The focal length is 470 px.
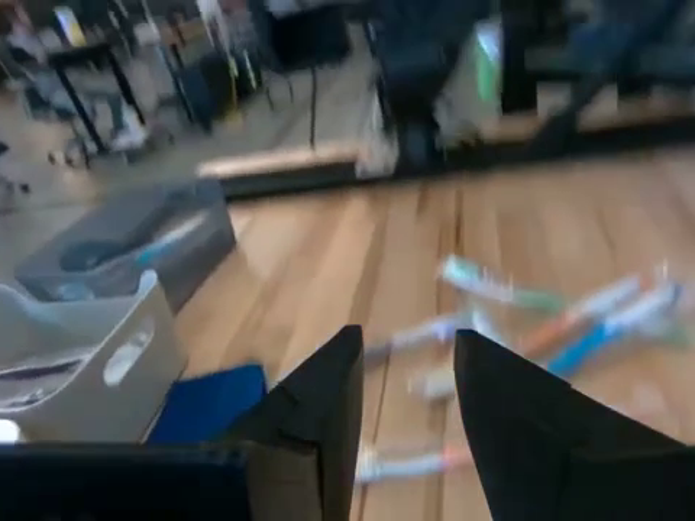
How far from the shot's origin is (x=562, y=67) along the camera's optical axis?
0.705 m

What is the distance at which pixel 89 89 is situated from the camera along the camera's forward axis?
13.054 ft

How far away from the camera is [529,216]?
0.470 meters

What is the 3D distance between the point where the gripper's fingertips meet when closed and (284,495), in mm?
68

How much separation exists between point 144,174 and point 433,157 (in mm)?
3592

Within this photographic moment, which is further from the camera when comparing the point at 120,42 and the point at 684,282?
the point at 120,42

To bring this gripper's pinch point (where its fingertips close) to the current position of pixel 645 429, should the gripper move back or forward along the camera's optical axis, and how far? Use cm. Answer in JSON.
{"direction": "back", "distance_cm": 4.8}

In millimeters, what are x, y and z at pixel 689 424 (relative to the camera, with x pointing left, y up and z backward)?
(-193, -92, -252)

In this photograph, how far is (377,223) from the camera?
531 millimetres

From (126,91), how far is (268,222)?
4.130 m

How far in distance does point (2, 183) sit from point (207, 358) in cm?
455.1

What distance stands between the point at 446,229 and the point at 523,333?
17.3 cm

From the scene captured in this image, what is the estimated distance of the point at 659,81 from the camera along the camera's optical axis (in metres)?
0.608

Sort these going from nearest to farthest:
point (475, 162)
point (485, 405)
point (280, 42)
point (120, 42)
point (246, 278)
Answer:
point (485, 405), point (280, 42), point (246, 278), point (475, 162), point (120, 42)

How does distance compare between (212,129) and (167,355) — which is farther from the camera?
(212,129)

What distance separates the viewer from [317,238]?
1.750 feet

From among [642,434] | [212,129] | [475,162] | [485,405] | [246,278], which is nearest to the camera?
[642,434]

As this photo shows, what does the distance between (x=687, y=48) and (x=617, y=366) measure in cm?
54.6

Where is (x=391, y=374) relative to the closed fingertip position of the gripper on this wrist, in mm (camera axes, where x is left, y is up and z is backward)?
(-18, -62, -230)

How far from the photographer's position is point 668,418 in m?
0.258

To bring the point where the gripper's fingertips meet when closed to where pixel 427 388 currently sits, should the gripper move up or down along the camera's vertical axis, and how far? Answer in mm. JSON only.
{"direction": "down", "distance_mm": 67}

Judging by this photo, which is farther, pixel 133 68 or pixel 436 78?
pixel 133 68

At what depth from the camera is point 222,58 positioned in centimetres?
432.1

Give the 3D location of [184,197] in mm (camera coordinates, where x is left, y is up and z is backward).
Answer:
(209, 81, -613)

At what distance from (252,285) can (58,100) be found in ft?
14.583

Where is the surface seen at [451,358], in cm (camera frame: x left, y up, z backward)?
(-7.6, -7.1, -33.7)

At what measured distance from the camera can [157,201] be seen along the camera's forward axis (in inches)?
23.90
